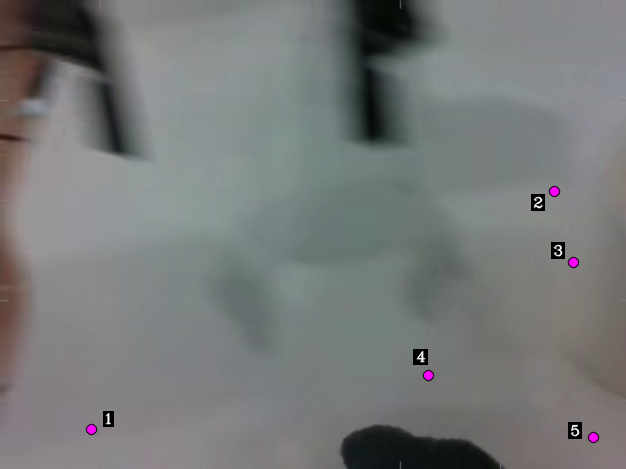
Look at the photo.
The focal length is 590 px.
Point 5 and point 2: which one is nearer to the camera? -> Point 5
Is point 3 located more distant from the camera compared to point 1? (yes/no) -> Yes
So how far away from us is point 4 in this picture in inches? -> 9.2in
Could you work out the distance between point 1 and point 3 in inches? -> 8.3in
